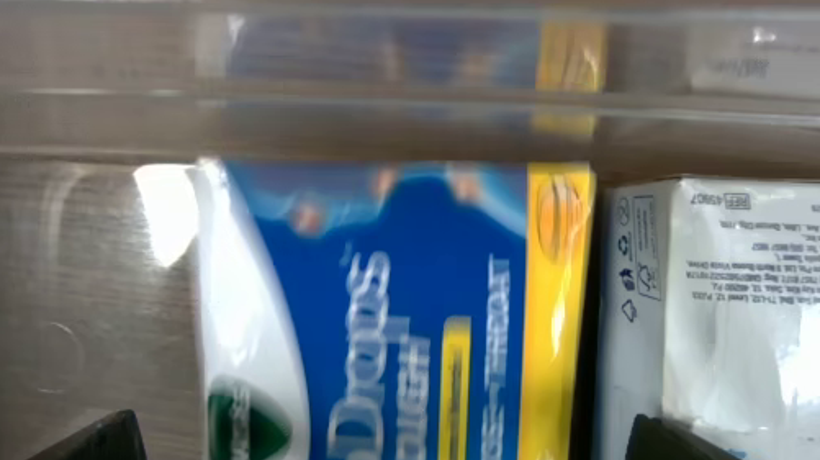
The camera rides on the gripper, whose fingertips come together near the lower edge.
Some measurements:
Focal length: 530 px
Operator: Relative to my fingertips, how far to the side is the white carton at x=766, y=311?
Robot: That's 6.7 centimeters right.
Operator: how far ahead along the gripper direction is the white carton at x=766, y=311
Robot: That'd be 1.1 centimeters.
